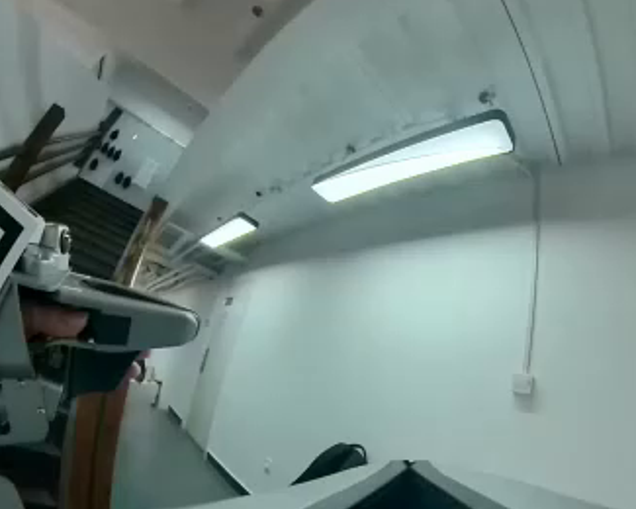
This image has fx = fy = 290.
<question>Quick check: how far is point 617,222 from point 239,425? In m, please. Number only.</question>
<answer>3.13</answer>
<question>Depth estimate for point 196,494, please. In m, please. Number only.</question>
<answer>1.92</answer>
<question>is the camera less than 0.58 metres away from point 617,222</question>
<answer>no</answer>
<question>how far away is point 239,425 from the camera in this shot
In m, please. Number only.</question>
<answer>2.48</answer>
